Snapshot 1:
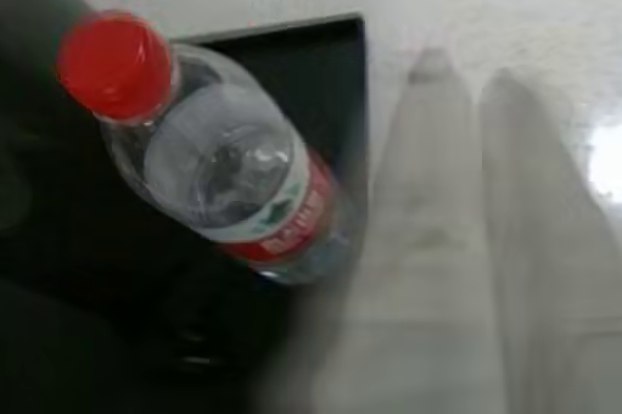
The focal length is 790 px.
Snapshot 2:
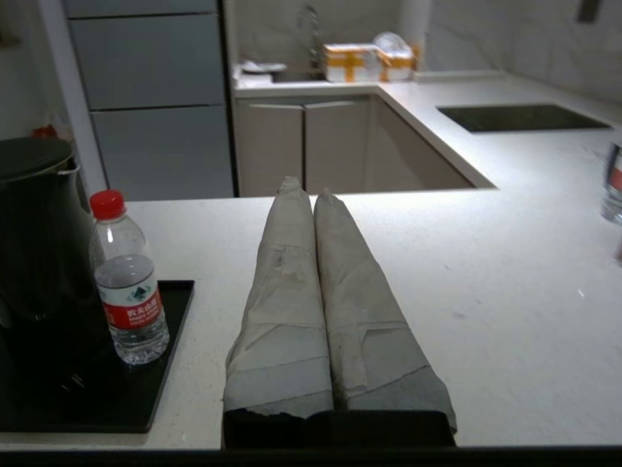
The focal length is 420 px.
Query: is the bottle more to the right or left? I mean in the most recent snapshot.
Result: left
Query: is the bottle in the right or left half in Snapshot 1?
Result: left
